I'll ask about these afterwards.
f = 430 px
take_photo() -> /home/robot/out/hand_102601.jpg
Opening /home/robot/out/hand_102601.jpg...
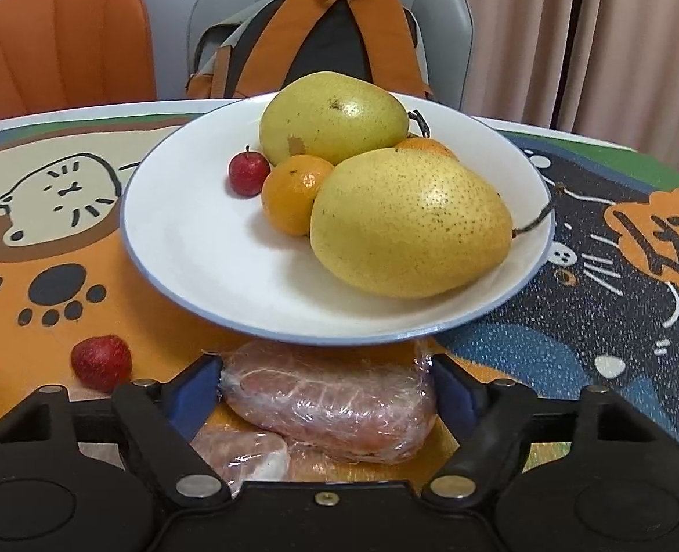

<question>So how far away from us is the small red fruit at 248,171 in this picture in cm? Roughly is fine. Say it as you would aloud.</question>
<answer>Twenty-three centimetres.</answer>
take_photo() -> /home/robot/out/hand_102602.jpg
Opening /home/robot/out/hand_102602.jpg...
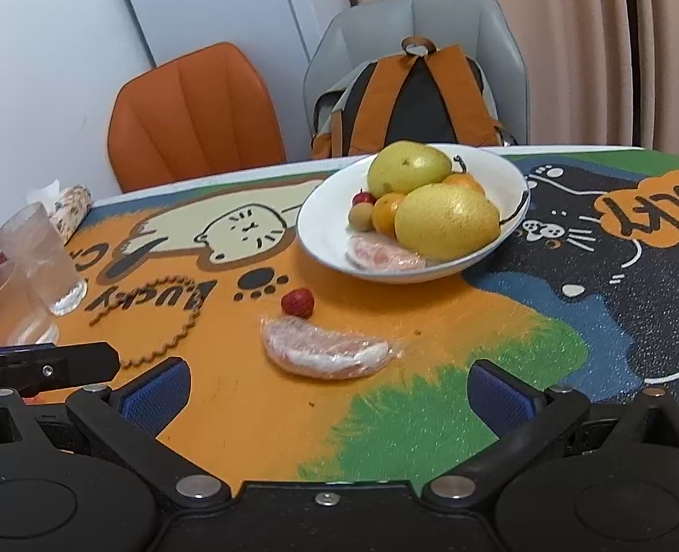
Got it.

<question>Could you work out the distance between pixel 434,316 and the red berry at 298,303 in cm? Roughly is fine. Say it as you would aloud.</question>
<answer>Ten centimetres.</answer>
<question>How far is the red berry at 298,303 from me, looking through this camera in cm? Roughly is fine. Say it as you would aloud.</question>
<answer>Thirty-four centimetres.</answer>
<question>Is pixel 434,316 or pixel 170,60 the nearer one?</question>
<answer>Pixel 434,316.</answer>
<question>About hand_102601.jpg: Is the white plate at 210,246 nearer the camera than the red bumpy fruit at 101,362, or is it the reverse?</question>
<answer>The red bumpy fruit.</answer>
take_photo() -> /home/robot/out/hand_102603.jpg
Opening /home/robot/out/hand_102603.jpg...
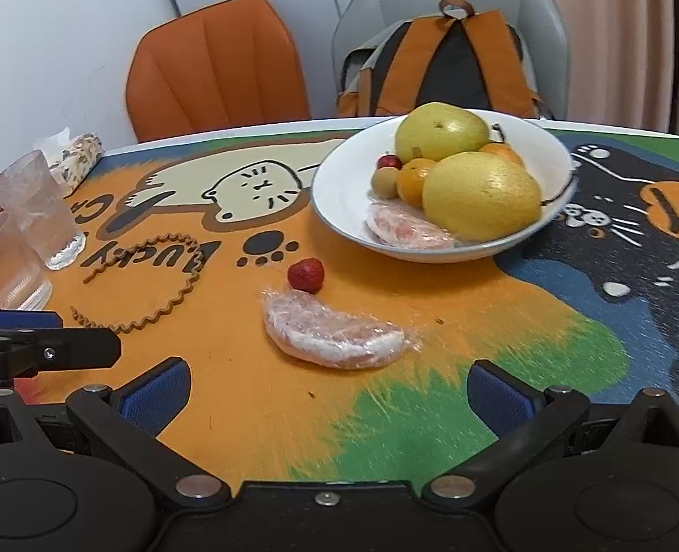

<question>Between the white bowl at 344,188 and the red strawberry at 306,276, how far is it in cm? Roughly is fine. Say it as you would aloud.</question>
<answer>Ten centimetres.</answer>
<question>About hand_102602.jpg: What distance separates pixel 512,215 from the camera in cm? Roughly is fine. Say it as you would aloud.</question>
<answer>Thirty-one centimetres.</answer>
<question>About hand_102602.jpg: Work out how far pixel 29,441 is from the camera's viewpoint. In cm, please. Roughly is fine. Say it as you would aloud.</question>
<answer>Six centimetres.</answer>
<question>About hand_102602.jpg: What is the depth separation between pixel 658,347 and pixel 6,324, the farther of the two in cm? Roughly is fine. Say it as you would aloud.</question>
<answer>Twelve centimetres.</answer>
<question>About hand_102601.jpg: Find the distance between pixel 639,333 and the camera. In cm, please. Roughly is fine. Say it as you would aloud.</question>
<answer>Eighteen centimetres.</answer>
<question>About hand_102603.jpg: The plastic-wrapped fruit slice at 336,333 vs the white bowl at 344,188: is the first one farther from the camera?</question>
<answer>Nope.</answer>
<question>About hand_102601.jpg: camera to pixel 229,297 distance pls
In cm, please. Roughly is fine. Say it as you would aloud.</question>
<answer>Seventeen centimetres.</answer>
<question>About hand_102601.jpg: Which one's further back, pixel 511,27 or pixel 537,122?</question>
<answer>Pixel 537,122.</answer>
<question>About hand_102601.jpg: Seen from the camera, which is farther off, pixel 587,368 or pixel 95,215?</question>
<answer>Pixel 95,215.</answer>
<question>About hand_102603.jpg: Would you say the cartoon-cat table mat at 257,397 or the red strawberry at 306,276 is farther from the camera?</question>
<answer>The red strawberry.</answer>
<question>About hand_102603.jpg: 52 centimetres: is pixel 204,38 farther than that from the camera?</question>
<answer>Yep.</answer>
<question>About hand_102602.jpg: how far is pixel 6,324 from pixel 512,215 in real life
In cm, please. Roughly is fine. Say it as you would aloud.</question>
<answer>Forty-nine centimetres.</answer>
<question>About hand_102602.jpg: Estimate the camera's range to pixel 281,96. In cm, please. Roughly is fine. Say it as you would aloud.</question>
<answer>One hundred thirteen centimetres.</answer>
